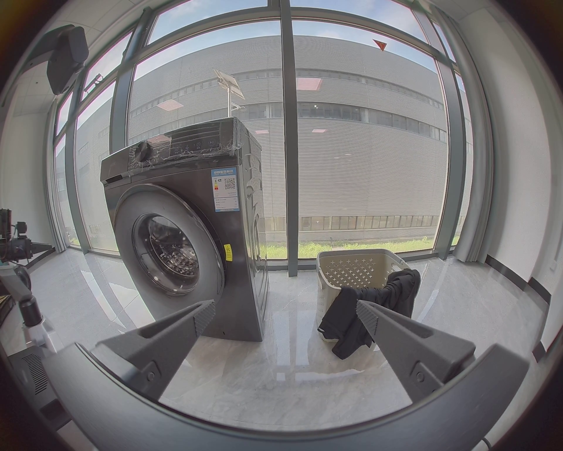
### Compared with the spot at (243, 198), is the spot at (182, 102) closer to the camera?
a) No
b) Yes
a

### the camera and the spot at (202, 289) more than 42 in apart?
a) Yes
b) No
b

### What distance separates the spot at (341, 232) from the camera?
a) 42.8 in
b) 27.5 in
a

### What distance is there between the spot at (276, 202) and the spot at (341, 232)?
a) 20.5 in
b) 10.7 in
a

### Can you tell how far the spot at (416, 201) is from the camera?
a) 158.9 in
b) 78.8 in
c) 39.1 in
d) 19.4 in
c

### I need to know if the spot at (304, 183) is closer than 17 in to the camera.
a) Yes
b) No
b

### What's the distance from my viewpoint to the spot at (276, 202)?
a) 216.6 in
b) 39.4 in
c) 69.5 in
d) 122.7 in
b

